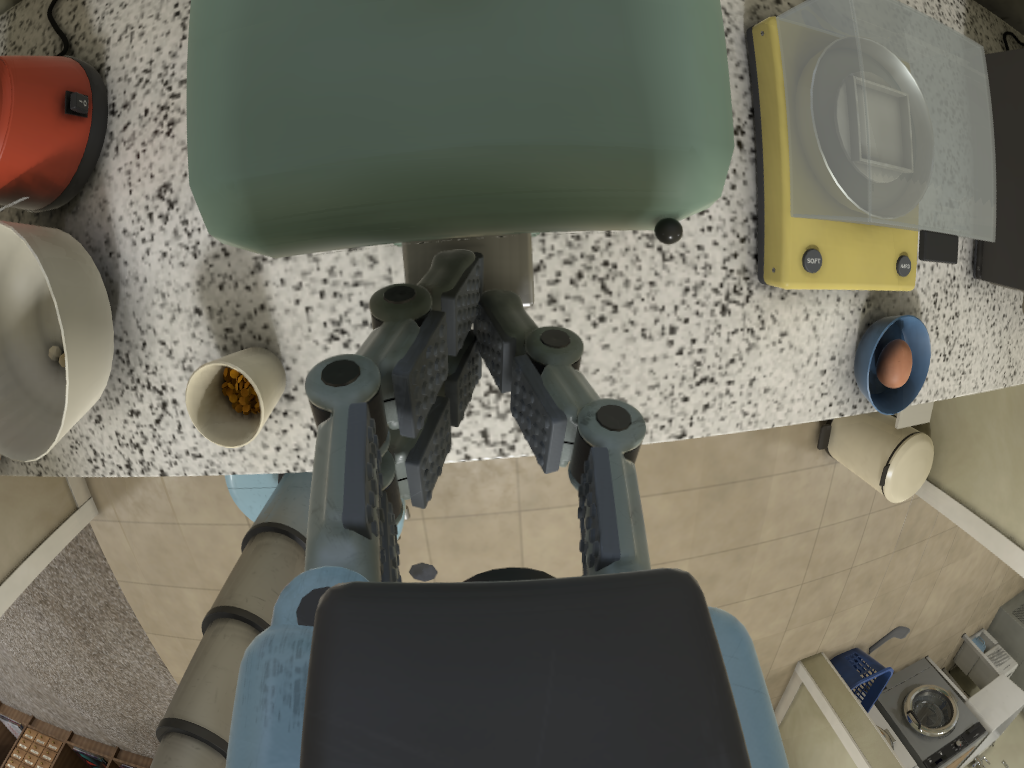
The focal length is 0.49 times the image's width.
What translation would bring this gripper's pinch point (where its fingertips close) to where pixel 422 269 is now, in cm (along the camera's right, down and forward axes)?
(-1.7, -1.9, 0.3)

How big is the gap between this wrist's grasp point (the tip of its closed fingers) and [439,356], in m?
0.035

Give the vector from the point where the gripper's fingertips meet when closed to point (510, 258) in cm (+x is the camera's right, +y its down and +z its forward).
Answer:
(0.9, -2.2, 0.4)

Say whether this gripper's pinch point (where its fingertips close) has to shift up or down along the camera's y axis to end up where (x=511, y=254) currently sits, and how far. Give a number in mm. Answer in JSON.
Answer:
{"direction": "up", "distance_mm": 23}

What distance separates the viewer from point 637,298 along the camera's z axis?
42.2cm

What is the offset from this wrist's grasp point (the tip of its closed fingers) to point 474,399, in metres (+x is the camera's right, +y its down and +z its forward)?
(-0.023, 0.030, 0.293)

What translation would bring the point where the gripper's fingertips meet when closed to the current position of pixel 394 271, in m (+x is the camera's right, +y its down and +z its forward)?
(-0.087, -0.077, 0.252)

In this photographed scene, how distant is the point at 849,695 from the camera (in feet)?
5.612

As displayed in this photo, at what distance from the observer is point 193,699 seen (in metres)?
0.472

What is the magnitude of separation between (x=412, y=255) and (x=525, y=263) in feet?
0.114

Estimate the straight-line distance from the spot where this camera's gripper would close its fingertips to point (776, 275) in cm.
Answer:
35.2

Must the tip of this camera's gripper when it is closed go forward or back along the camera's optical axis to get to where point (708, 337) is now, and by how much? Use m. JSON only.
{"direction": "forward", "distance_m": 0.295}

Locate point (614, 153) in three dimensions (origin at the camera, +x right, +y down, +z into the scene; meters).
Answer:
(0.015, -0.035, 0.068)

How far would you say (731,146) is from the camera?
71mm

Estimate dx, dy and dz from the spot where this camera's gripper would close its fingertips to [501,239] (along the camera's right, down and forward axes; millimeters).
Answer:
(7, -28, 2)

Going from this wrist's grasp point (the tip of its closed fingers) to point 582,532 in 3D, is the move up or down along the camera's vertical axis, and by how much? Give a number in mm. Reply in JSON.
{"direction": "down", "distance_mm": 47}

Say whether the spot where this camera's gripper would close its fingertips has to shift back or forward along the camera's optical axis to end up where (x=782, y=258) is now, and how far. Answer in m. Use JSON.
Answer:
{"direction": "forward", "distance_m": 0.231}

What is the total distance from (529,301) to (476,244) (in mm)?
24

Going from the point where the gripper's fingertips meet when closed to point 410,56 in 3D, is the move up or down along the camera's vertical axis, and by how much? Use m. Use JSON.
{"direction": "up", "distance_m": 0.031}

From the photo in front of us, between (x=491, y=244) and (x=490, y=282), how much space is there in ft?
0.038
